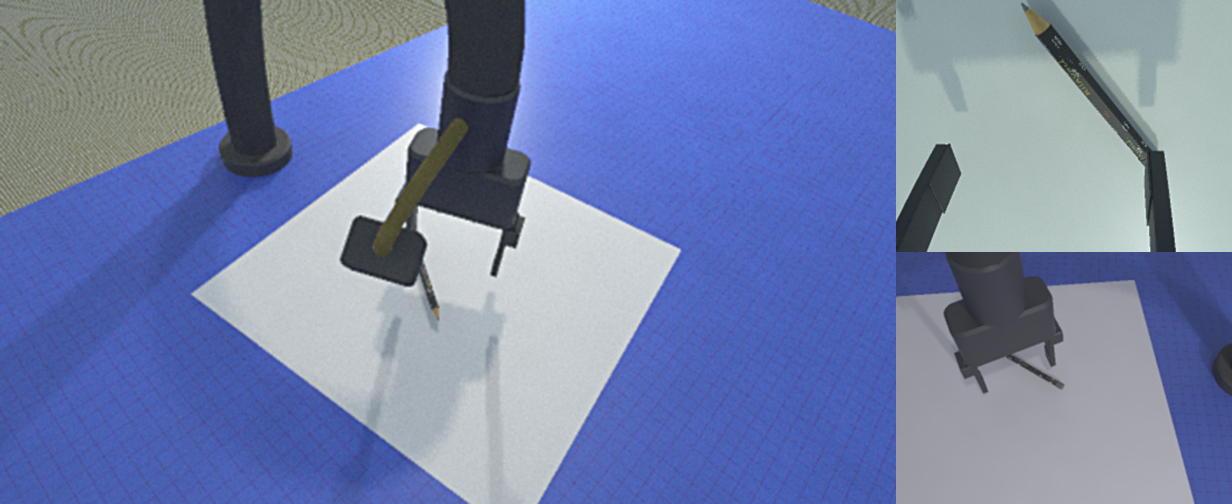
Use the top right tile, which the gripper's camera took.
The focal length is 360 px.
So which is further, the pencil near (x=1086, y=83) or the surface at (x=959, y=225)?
surface at (x=959, y=225)
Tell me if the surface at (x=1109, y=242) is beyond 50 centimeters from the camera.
No
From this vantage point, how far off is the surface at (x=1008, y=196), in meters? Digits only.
0.225
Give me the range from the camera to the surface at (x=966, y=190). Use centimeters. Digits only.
22.6
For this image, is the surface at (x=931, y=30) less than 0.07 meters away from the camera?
No
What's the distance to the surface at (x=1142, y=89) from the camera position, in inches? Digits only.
6.6
